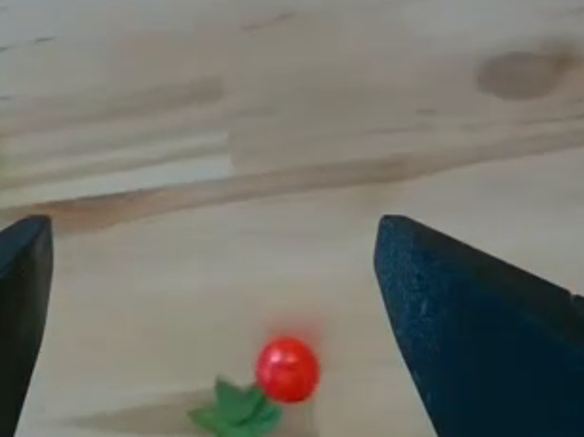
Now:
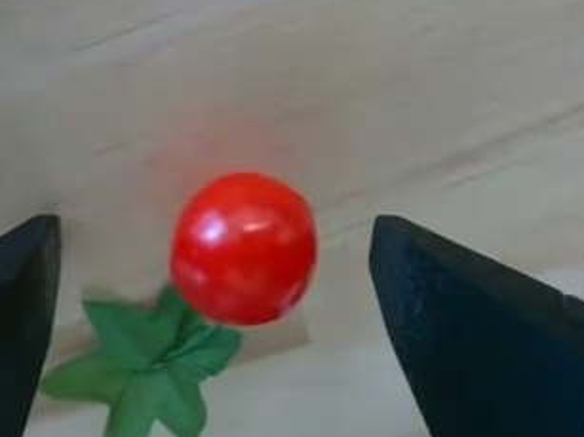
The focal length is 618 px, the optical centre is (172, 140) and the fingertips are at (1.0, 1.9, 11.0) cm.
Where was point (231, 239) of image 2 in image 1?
[282, 361]
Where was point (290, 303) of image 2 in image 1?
[306, 395]
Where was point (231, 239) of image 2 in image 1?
[282, 361]
